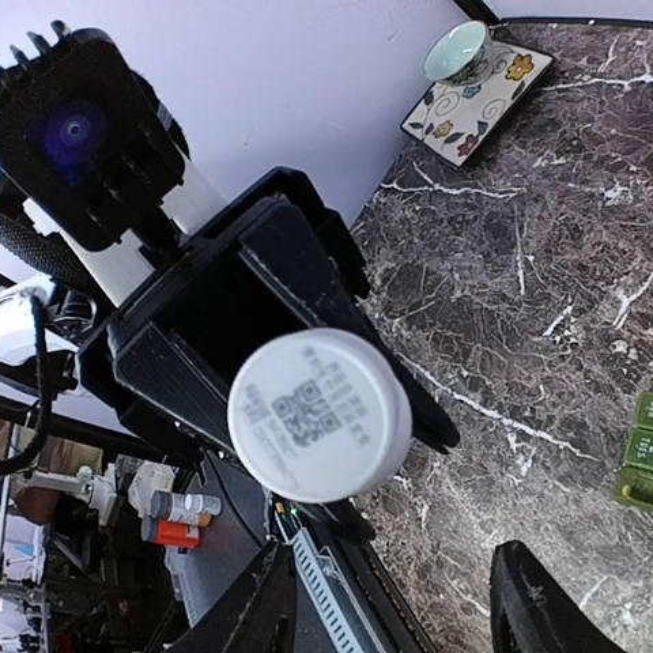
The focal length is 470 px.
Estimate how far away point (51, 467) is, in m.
0.83
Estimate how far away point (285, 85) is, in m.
0.63
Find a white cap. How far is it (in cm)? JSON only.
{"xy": [320, 421], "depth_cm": 6.4}
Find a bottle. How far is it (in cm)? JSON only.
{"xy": [166, 504], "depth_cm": 70.8}
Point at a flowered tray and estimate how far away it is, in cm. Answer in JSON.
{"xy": [453, 119], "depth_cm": 63.5}
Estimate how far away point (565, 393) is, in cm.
39.4
